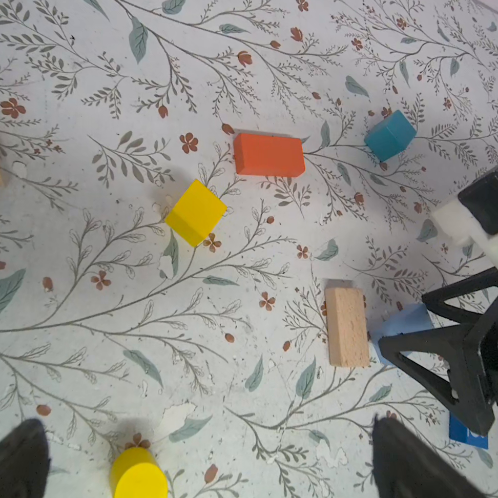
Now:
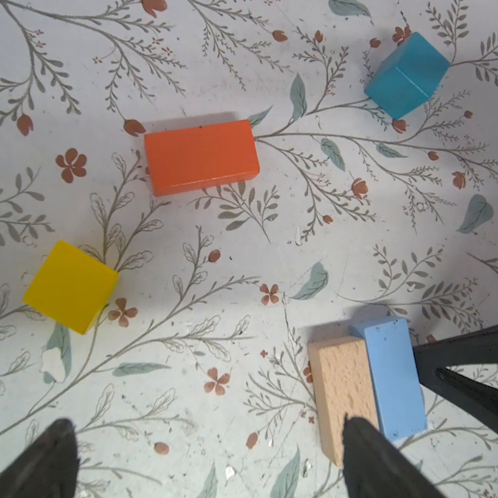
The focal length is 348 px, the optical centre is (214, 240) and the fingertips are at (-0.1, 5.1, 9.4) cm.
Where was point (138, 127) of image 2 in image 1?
[230, 129]
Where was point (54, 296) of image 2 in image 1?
[188, 217]
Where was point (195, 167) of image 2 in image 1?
[266, 160]
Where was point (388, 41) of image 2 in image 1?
[378, 114]
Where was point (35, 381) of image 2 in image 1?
[154, 274]
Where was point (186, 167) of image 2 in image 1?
[263, 158]
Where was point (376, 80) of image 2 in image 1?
[371, 135]
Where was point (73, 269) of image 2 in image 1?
[204, 202]
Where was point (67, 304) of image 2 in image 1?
[194, 225]
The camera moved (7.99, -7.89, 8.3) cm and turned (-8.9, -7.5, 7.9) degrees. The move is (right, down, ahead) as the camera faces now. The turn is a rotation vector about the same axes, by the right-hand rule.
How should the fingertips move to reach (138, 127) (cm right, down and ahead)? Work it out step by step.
Match in image 1: (230, 129)
Lens distortion: small
With the camera's turn undone = (230, 129) rotated by (8.9, 7.5, -7.9) degrees = (258, 60)
Parallax in x = 258 − 138 = 120 px
Pixels from centre = 258 − 214 = 44 px
Depth = (focal length × move right − pixels from centre × move ahead) ÷ parallax = (348 × 7.99 − 44 × 8.3) ÷ 120 = (2780.52 − 365.2) ÷ 120 = 2415.32 ÷ 120 = 20.1 cm
Right of the camera ≈ -4.4 cm
Down from the camera ≈ -6.2 cm
From the fingertips = (right, down, depth) − fingertips = (-4.4, -6.2, 20.1) − (-0.1, 5.1, 9.4) = (-4.3, -11.3, 10.7) cm
Is that point where the fingertips would close? no
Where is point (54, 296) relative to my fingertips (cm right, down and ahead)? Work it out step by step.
Match in image 1: (188, 217)
Lens distortion: small
With the camera's turn undone = (188, 217) rotated by (8.9, 7.5, -7.9) degrees = (227, 163)
Parallax in x = 227 − 54 = 173 px
Pixels from centre = 227 − 214 = 13 px
Depth = (focal length × move right − pixels from centre × move ahead) ÷ parallax = (348 × 7.99 − 13 × 8.3) ÷ 173 = (2780.52 − 107.9) ÷ 173 = 2672.62 ÷ 173 = 15.4 cm
Right of the camera ≈ -7.1 cm
Down from the camera ≈ 2.3 cm
From the fingertips = (right, down, depth) − fingertips = (-7.1, 2.3, 15.4) − (-0.1, 5.1, 9.4) = (-7.0, -2.8, 6.0) cm
Is that point where the fingertips would close? no
